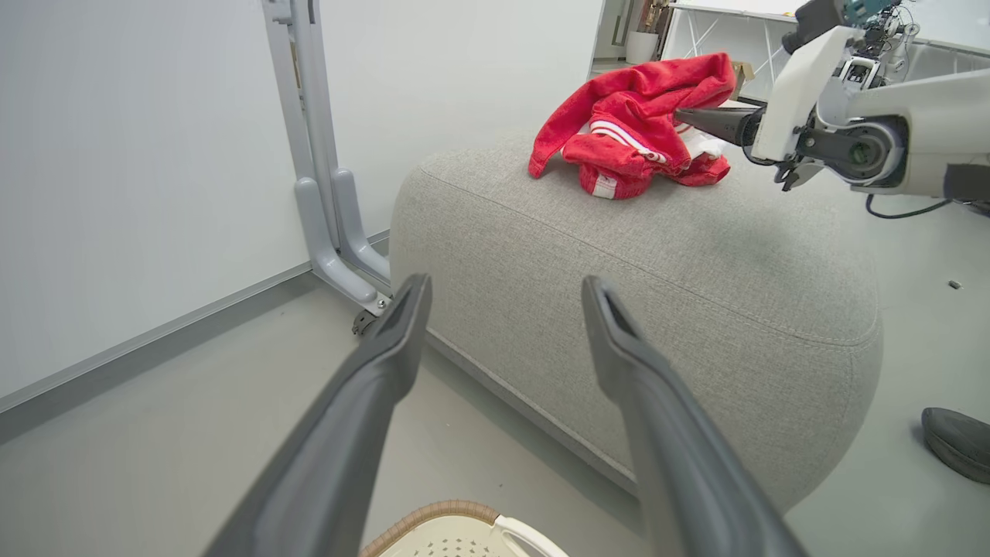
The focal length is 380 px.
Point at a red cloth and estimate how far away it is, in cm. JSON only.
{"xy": [630, 149], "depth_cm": 36.5}
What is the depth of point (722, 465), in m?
0.058
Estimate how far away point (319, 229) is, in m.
0.686
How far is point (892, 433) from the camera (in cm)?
60.8
